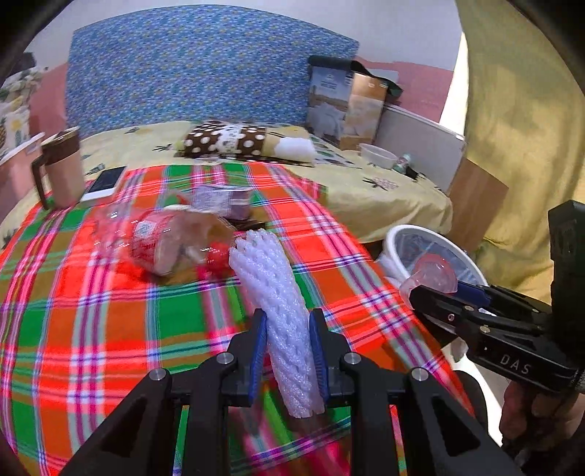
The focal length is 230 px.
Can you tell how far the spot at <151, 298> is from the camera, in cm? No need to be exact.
18 cm
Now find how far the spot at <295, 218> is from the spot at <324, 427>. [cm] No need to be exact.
26 cm
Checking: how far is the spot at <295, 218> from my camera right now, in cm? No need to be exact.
32 cm
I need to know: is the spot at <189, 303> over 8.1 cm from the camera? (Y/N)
Y
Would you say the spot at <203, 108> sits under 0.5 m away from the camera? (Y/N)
N
